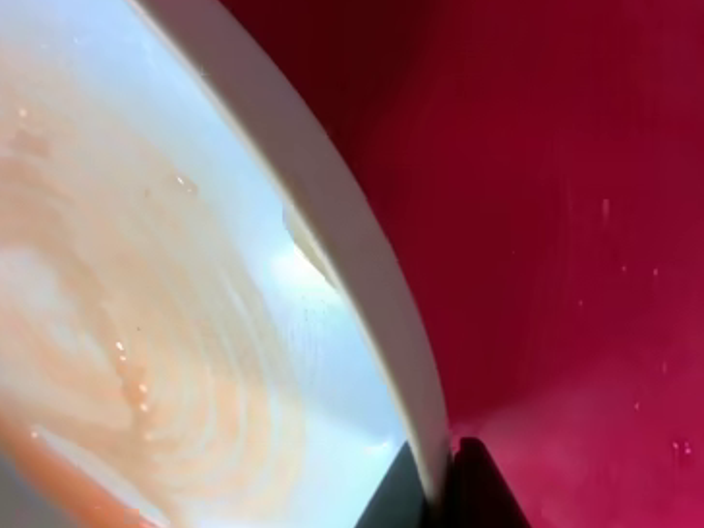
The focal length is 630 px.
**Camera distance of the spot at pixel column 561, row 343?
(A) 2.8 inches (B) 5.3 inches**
B

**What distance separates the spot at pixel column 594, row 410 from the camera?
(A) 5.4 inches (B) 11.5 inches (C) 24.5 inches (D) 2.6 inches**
A

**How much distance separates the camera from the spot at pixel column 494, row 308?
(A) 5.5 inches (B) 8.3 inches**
A

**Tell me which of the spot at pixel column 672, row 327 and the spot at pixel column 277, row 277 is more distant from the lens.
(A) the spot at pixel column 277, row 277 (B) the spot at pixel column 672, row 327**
B

